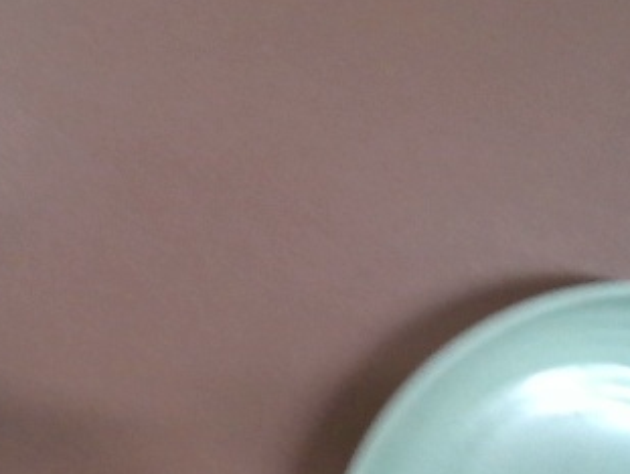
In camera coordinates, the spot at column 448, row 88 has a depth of 28.5 centimetres.
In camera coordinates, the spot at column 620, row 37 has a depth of 29.5 centimetres.
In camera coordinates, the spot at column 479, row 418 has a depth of 27.5 centimetres.
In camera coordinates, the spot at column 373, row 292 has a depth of 27.9 centimetres.
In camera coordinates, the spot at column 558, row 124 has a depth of 29.1 centimetres.
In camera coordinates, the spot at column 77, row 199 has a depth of 26.3 centimetres.
